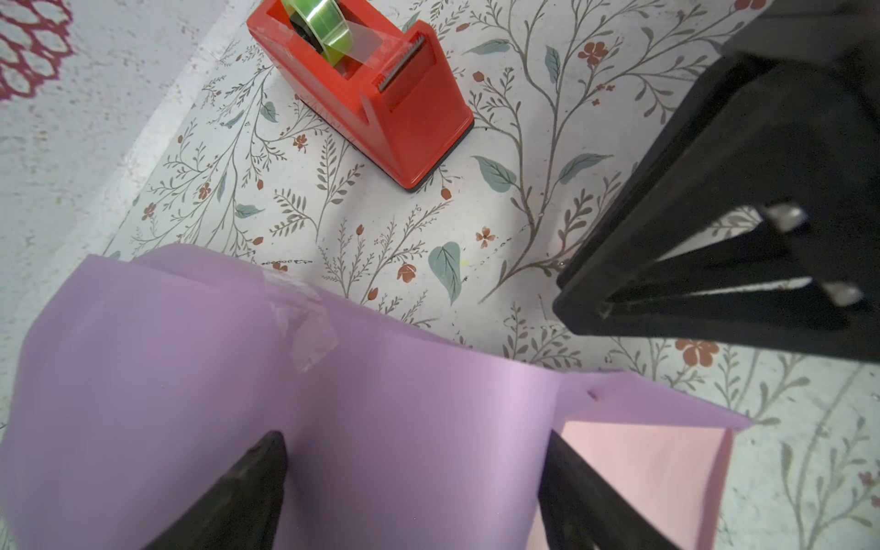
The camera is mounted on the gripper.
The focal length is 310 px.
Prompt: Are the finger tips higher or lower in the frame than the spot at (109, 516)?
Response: Higher.

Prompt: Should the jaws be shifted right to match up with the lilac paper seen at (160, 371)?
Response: No.

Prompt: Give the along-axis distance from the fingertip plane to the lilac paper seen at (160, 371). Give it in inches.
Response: Approximately 0.7 inches.

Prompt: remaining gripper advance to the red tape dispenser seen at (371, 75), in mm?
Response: Approximately 102 millimeters.

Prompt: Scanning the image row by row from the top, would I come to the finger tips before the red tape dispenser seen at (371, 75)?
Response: No.

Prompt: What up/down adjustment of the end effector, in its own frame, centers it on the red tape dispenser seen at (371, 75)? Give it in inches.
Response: 3.9 inches up.

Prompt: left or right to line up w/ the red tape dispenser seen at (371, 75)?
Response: Left.

